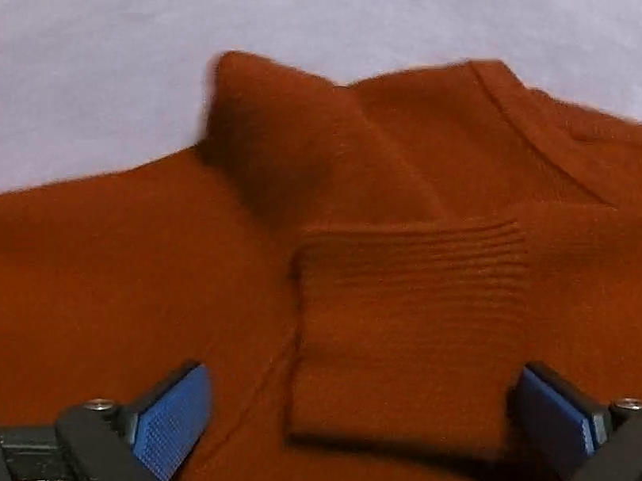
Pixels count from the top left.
(1) How far back from the lens is the ribbed cuff?
[a] 6.3 inches
[b] 1.6 inches
[c] 2.5 inches
[d] 4.0 inches
Solution: a
(2) Let's figure out how wide the ribbed cuff is.
[a] 0.6 inches
[b] 1.2 inches
[c] 2.4 inches
Solution: c
(3) how far is it the ribbed cuff at (413, 318) to the red knit garment at (364, 257)
[a] 0.9 inches
[b] 0.2 inches
[c] 0.1 inches
[d] 0.4 inches
Solution: a
(4) please estimate depth for the red knit garment
[a] 6.6 inches
[b] 10.7 inches
[c] 4.1 inches
[d] 2.6 inches
Solution: a
